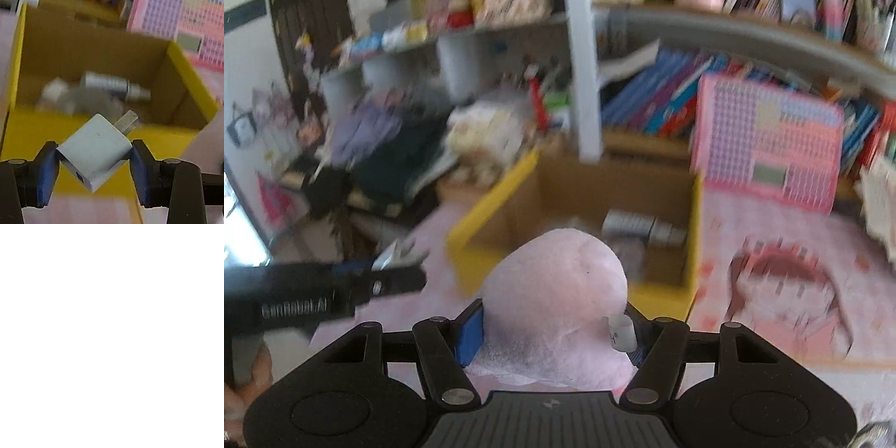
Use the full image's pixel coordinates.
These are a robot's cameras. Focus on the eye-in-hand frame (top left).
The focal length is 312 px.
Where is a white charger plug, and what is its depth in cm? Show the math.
Position in the image: (96, 150)
Opposite edges: (84, 124), (123, 163)
Span in the image = sqrt((123 - 84)**2 + (163 - 124)**2) = 55 px
Actual span ~ 2.5 cm
Depth = focal length * actual span / span in the image = 312 * 2.5 / 55 = 14.2 cm
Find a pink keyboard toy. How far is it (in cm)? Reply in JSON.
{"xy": [188, 19], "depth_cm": 70.0}
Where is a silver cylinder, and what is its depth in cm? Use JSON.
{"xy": [115, 84], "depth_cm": 48.0}
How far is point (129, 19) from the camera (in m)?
0.666
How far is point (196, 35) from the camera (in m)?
0.715
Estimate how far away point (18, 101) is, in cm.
42.3
